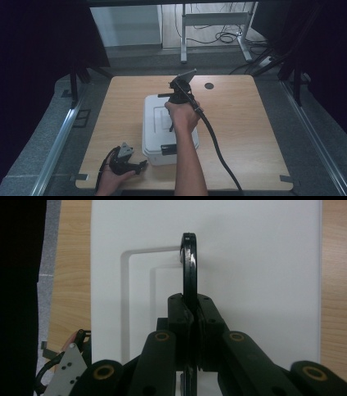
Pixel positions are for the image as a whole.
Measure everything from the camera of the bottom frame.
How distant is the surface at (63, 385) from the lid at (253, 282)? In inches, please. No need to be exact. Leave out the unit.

10

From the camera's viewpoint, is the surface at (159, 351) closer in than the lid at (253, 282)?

Yes.

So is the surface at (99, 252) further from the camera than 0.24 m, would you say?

No.

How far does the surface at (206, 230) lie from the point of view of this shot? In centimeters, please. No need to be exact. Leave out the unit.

12

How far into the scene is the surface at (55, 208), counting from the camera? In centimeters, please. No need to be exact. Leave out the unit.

107

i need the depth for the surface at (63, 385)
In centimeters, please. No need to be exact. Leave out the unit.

22

